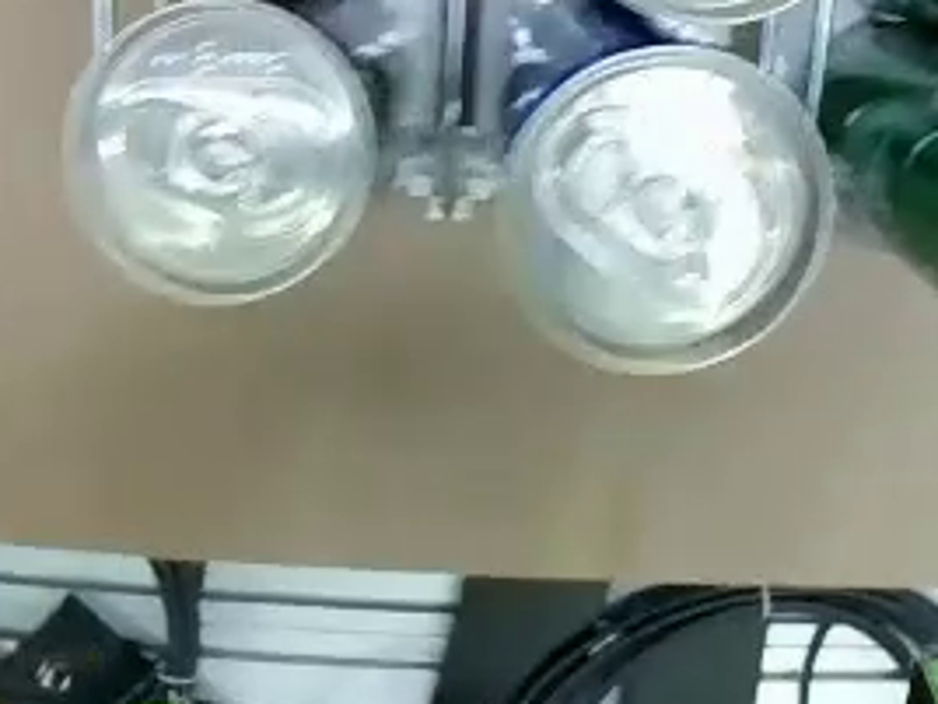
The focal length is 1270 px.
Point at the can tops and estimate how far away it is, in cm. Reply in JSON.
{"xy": [670, 194], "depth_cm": 19.1}
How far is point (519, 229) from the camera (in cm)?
19.4
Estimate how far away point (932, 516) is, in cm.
36.5
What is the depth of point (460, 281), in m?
0.34
